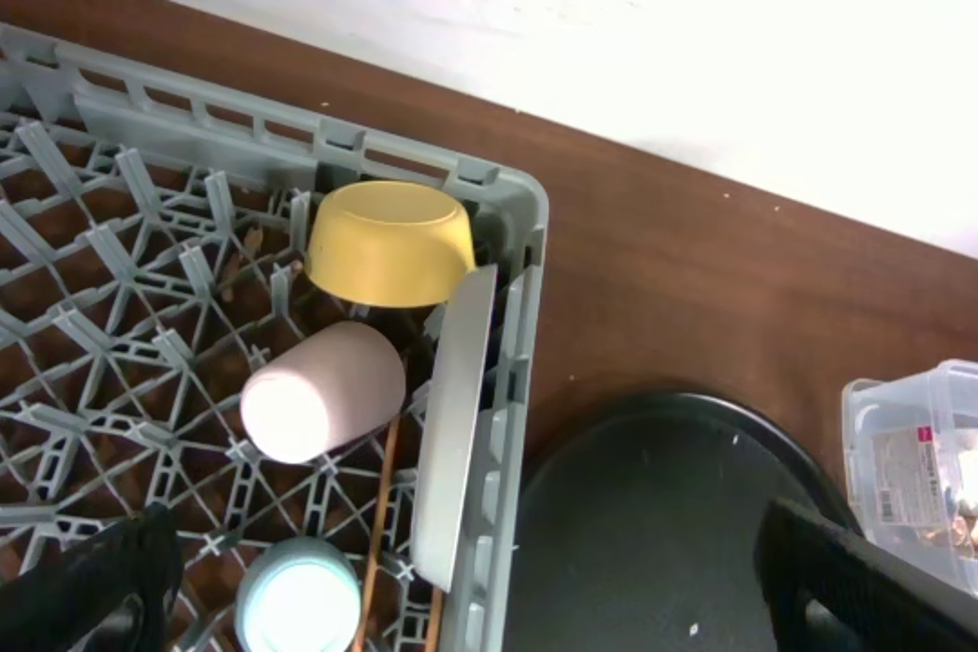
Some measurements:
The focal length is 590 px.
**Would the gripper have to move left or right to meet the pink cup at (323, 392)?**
left

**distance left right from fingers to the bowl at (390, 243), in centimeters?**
left 5.1

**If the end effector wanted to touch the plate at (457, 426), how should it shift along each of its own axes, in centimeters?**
left 0.6, down 8.9, forward 15.3

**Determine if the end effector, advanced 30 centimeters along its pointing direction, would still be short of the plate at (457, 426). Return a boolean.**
false

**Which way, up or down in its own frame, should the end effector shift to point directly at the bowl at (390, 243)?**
down

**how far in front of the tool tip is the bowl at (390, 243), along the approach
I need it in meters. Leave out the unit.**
0.279

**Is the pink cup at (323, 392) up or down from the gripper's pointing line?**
down

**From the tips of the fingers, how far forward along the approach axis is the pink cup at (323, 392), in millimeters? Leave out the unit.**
210

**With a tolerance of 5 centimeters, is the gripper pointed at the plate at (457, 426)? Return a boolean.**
false

